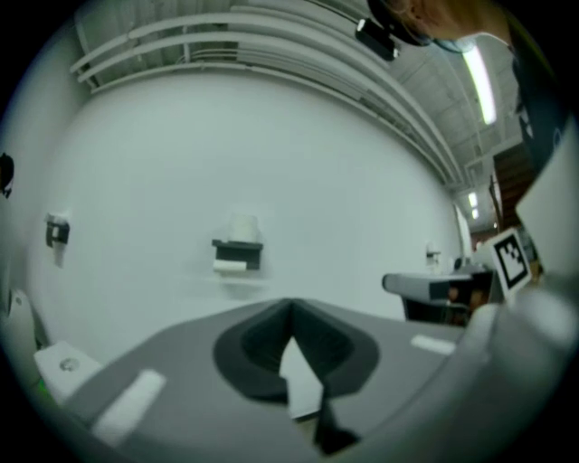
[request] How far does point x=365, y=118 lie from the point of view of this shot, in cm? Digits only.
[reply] 114.5
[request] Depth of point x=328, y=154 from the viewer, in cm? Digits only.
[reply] 78.2
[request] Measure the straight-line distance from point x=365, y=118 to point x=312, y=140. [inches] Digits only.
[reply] 40.6
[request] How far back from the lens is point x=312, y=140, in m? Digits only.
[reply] 0.766
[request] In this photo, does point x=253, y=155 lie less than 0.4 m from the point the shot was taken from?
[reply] No.
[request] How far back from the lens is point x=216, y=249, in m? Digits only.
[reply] 0.473
